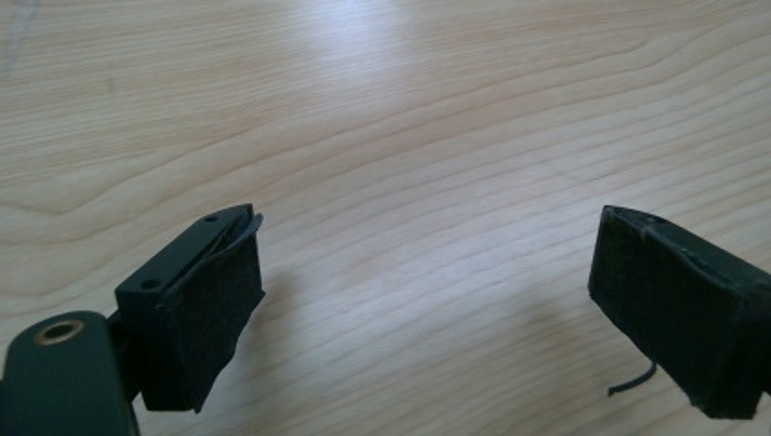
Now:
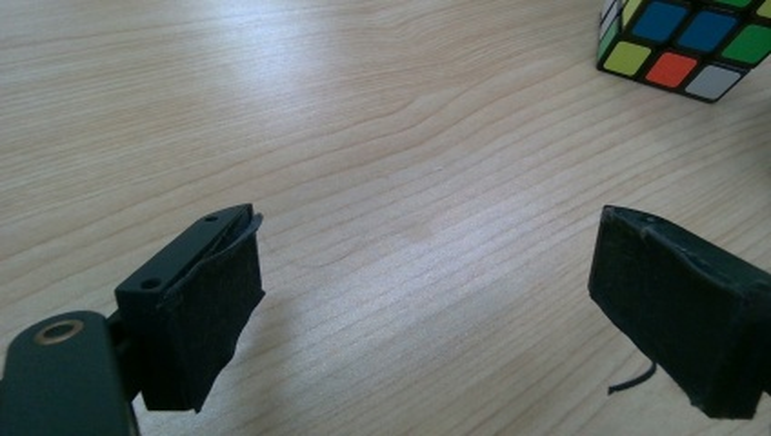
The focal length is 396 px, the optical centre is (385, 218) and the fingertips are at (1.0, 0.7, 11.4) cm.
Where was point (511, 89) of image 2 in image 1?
[750, 36]
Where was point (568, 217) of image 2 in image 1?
out of view
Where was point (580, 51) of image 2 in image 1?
out of view
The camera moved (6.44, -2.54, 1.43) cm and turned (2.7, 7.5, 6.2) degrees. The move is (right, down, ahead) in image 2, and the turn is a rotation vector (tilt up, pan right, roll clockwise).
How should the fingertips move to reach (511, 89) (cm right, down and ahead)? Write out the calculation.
Same point in image 1: (750, 36)
Lens distortion: small
Corrected for the turn = (750, 36) rotated by (-2.7, -7.5, -6.2) degrees = (641, 43)
Parallax in x = 641 - 511 = 130 px
Pixels from centre = 641 - 385 = 256 px
Depth = (focal length × move right - pixels from centre × move ahead) / parallax = (396 × 6.44 - 256 × 1.43) / 130 = (2550.24 - 366.08) / 130 = 2184.16 / 130 = 16.8 cm
Right of the camera = (x - centre x) × depth / focal length = (511 - 385) × 16.8 / 396 = 5.3 cm
Down from the camera = (y - centre y) × depth / focal length = (89 - 218) × 16.8 / 396 = -5.5 cm
From the fingertips = (right, down, depth) - fingertips = (5.3, -5.5, 16.8) - (1.0, 0.7, 11.4) = (4.3, -6.2, 5.4) cm
Between the fingers? no
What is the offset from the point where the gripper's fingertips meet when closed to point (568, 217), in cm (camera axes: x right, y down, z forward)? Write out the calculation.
Same point in image 1: out of view, so can't triangulate
Depth by eye ≈ 14.0 cm
Right of the camera = (x - centre x) × depth / focal length = (568 - 385) × 14.0 / 396 = 6.5 cm
Down from the camera = (y - centre y) × depth / focal length = (217 - 218) × 14.0 / 396 = 0.0 cm
From the fingertips = (right, down, depth) - fingertips = (6.5, 0.0, 14.0) - (1.0, 0.7, 11.4) = (5.5, -0.7, 2.6) cm
Between the fingers? no
